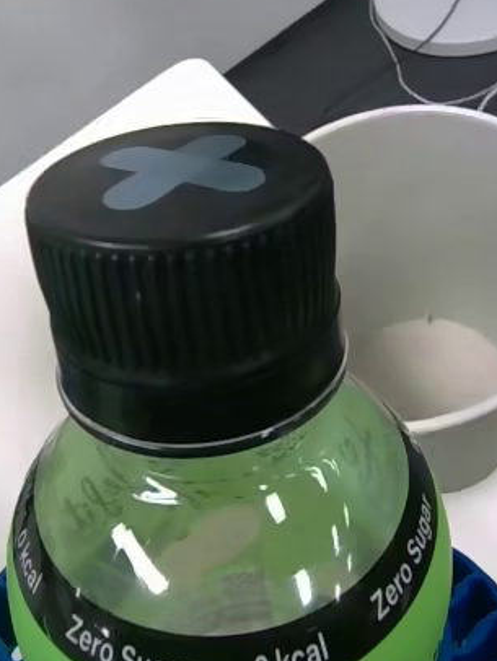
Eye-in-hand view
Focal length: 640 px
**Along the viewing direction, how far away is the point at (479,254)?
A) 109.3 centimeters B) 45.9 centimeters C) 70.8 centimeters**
B

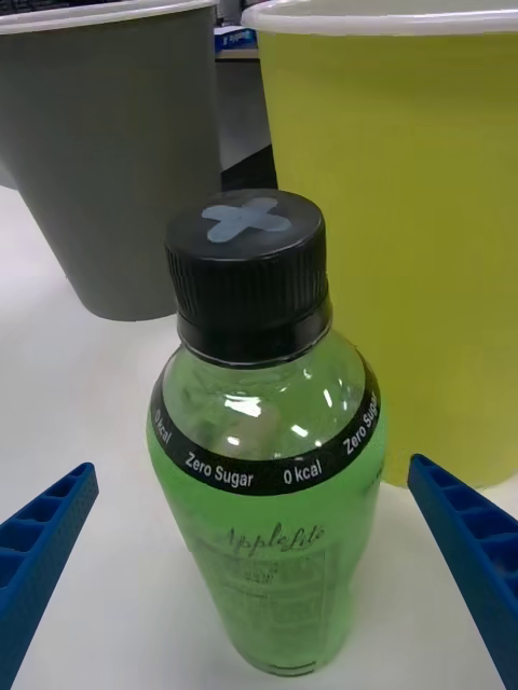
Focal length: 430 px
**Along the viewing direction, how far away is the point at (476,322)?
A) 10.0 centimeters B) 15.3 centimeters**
B

